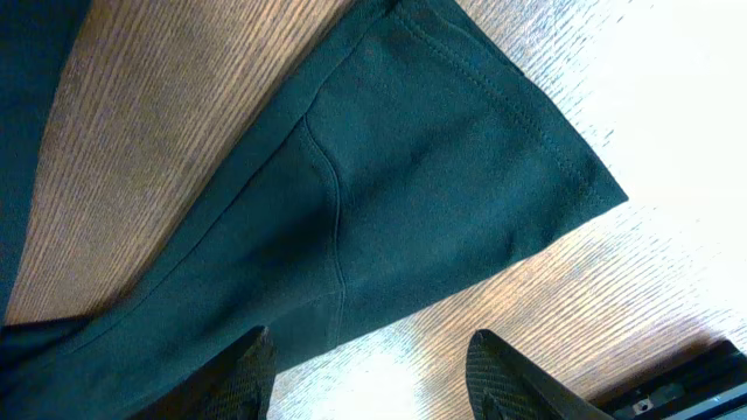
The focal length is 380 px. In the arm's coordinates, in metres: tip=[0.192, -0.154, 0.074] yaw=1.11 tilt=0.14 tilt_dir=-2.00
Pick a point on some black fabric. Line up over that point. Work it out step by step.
Black fabric: pixel (411, 170)
Going straight down, the gripper lands at: (397, 208)
Error right in the picture: about 0.006 m
Error up in the picture: about 0.017 m
Picture right, in the arm's axes = (cos(yaw), sin(yaw)) = (cos(1.11), sin(1.11)) = (0.445, 0.896)
Picture up, in the arm's axes = (-sin(yaw), cos(yaw)) = (-0.896, 0.445)
Move = error right * picture right + error up * picture up = 0.006 * (0.445, 0.896) + 0.017 * (-0.896, 0.445) = (-0.013, 0.013) m
New position = tip + move = (0.192, -0.154) + (-0.013, 0.013) = (0.179, -0.141) m
Distance to move = sqrt((-0.013)^2 + 0.013^2) = 0.018 m
Already lined up (within 0.02 m)? 0.018 < 0.02, so yes
